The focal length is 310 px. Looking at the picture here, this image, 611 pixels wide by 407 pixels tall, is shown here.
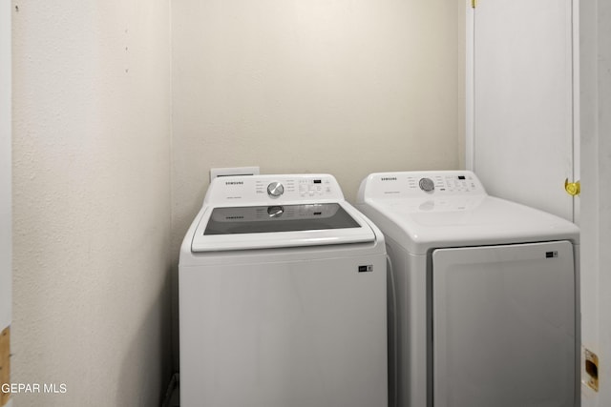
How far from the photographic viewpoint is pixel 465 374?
3.23 feet

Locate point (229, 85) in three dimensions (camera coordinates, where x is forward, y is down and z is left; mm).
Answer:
(1609, -608, 390)

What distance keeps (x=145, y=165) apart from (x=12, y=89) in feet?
2.26

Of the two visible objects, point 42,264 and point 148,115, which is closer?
point 42,264

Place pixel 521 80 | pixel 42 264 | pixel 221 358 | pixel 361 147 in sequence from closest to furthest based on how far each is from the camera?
pixel 42 264 < pixel 221 358 < pixel 521 80 < pixel 361 147

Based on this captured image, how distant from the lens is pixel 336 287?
967mm

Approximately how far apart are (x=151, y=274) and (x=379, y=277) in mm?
844

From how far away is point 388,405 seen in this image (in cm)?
110

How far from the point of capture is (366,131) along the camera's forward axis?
1723 mm

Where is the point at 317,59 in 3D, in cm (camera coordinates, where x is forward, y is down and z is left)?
(167, -77, -6)

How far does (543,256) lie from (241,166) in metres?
1.32

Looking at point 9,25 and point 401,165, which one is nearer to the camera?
point 9,25

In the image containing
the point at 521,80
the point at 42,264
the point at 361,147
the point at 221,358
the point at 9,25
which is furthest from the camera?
the point at 361,147

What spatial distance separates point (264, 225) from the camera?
3.74ft

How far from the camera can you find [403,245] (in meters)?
1.02

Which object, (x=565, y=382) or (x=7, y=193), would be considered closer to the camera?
(x=7, y=193)

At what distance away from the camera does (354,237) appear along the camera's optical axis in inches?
38.4

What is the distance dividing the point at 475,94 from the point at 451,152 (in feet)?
1.06

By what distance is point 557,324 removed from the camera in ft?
3.32

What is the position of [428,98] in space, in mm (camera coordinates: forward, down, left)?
(1766, -591, -691)

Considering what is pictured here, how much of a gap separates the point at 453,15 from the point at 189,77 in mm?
1495

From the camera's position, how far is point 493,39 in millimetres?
1523

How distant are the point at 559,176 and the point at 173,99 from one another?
1728mm
